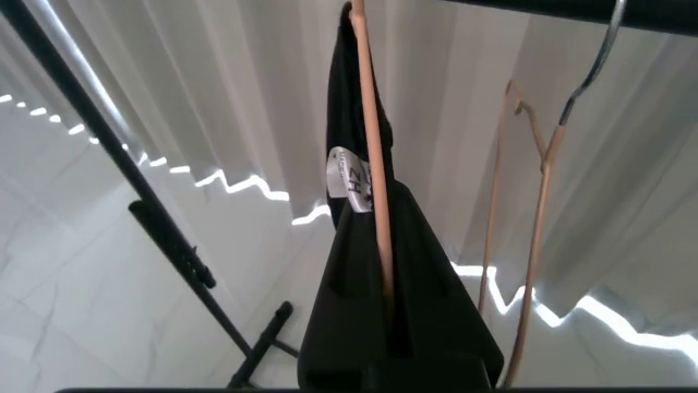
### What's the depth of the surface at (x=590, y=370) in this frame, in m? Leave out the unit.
1.003

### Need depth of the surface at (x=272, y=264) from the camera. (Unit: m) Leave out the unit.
1.290

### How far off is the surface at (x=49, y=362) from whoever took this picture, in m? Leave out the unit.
1.090

